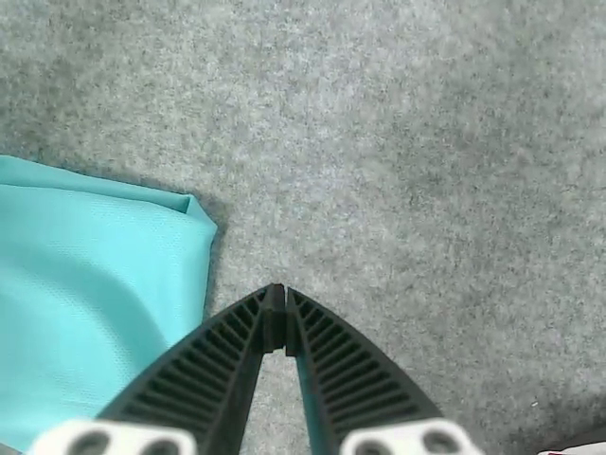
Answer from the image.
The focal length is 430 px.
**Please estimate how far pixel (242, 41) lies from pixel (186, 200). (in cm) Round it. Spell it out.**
Nine centimetres

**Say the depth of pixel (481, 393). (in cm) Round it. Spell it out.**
Twenty-four centimetres

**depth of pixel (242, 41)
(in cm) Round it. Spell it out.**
Twenty-two centimetres

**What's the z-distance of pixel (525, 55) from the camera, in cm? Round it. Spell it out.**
Twenty-three centimetres

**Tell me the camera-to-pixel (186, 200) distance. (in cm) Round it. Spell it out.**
Twenty-three centimetres

